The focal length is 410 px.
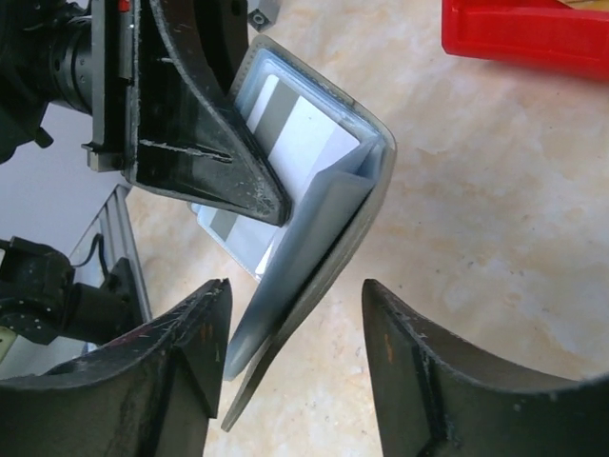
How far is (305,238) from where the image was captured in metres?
0.120

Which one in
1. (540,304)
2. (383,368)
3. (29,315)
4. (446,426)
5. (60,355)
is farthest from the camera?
(60,355)

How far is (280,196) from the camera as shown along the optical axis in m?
0.181

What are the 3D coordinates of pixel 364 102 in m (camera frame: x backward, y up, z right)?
(-0.354, 0.108, 0.052)

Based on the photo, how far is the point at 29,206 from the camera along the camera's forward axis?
67.8cm

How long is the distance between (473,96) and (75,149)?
62.3cm

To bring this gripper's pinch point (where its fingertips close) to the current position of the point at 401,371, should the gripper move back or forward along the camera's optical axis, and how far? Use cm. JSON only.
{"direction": "back", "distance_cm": 5.8}

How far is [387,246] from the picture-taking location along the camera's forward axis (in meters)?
0.279

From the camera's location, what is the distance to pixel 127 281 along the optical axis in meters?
0.523

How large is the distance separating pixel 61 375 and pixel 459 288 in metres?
0.211

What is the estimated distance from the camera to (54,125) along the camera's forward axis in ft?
2.077

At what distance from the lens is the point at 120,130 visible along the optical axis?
199 millimetres

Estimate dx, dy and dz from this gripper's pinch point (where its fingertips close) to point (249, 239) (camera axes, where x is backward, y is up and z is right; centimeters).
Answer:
(-5.5, 1.6, -2.3)

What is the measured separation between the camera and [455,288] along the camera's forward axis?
23.5 centimetres

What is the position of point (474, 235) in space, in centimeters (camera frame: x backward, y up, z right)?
(-23.9, -0.4, 9.9)

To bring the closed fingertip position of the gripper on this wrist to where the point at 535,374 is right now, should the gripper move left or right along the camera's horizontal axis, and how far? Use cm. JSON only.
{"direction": "right", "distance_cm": 4.3}

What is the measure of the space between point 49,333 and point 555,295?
0.453 meters

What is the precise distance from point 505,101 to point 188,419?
0.259 m

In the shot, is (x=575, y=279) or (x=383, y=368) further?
(x=575, y=279)

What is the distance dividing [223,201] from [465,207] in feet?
0.485

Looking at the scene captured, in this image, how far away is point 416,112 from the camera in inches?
12.16

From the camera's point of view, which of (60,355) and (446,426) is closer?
(446,426)

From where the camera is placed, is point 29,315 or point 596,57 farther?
point 29,315

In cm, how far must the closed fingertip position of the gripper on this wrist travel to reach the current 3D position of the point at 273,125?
7.6

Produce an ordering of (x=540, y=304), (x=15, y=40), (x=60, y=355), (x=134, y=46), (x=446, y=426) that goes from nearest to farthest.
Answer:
1. (x=446, y=426)
2. (x=134, y=46)
3. (x=540, y=304)
4. (x=15, y=40)
5. (x=60, y=355)

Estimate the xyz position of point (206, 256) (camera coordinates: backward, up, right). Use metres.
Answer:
(-0.435, -0.030, -0.103)

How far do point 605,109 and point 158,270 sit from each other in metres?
0.455
